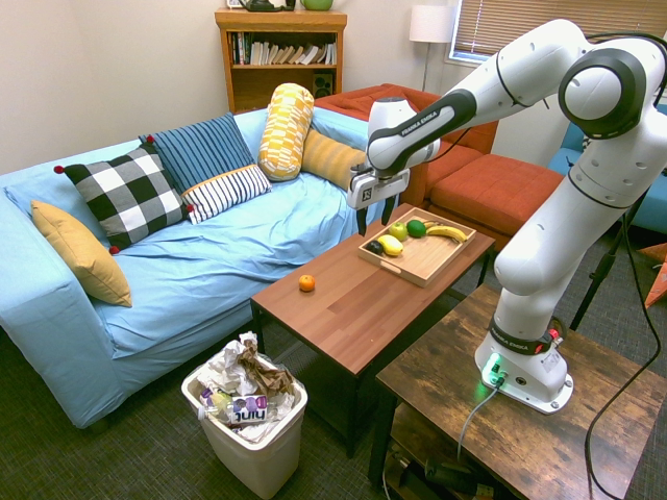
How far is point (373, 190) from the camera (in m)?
1.04
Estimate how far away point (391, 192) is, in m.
1.09
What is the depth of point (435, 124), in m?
0.77
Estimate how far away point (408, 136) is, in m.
0.81
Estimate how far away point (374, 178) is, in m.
1.02
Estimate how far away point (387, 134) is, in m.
0.84
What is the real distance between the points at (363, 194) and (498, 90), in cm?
39.6
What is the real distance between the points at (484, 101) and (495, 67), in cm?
5.7
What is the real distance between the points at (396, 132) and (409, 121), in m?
0.03
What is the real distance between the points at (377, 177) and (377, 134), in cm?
17.5
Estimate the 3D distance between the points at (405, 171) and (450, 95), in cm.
34.6
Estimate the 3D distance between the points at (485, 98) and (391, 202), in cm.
43.7
